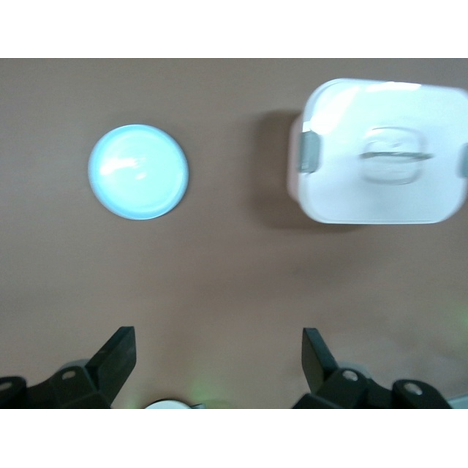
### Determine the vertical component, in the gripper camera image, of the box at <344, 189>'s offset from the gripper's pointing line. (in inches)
up 4.5 inches

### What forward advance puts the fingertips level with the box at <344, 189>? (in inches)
~13.4 inches

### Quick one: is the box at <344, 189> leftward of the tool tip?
no

